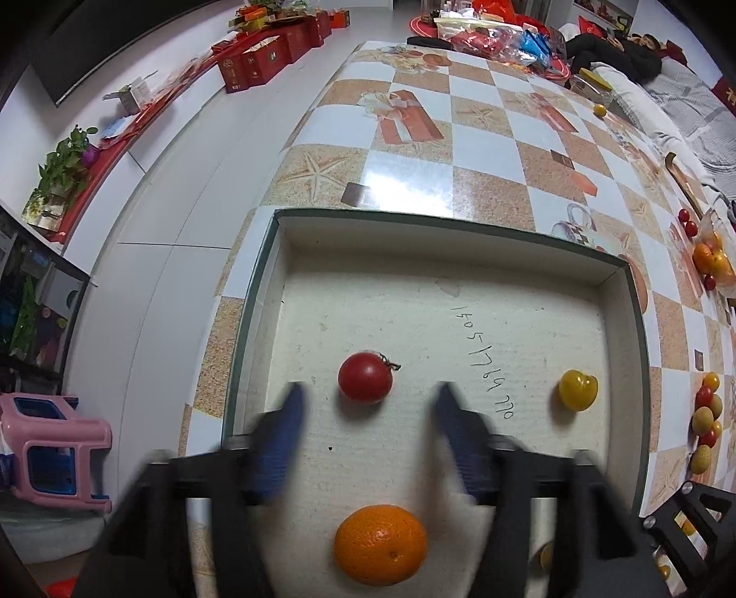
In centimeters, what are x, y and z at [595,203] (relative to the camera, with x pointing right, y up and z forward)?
(20.0, 9.9, 17.8)

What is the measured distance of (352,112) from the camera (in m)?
0.205

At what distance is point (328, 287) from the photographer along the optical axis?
147 mm

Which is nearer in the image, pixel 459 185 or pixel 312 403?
pixel 312 403

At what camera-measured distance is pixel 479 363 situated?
0.132 metres

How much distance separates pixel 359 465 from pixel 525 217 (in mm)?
187

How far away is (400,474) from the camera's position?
11.5cm

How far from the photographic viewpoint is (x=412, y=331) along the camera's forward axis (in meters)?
0.138

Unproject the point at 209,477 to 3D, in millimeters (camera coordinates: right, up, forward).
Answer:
(-45, -45, 60)

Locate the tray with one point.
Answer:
[617,272]

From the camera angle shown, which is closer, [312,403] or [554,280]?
[312,403]

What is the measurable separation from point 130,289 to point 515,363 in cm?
119.2

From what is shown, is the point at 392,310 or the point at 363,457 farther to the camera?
the point at 392,310

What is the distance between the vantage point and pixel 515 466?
0.210ft

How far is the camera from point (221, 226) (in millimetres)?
857

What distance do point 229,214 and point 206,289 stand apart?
11.41 inches

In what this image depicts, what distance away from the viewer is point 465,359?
0.436ft

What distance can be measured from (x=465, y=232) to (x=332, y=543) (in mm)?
166
